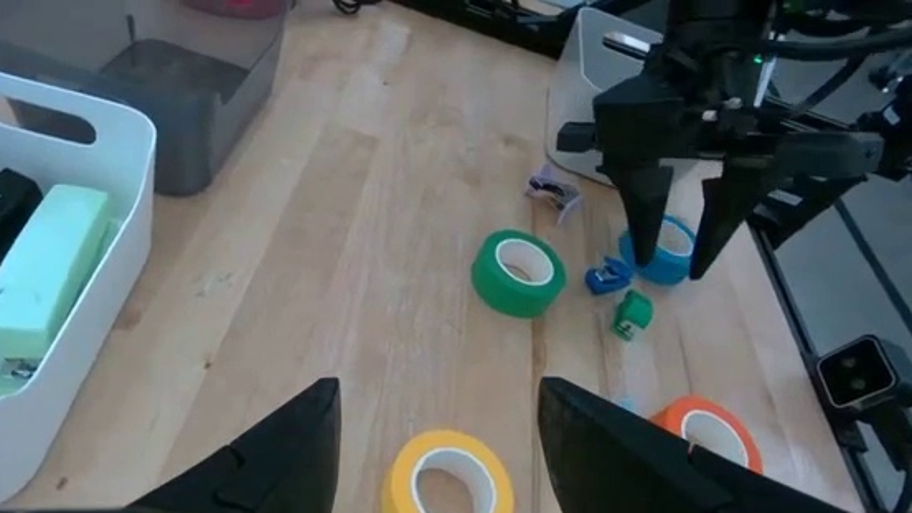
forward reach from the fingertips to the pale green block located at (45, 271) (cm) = 13.3
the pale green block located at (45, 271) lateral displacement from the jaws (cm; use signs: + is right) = -16.6
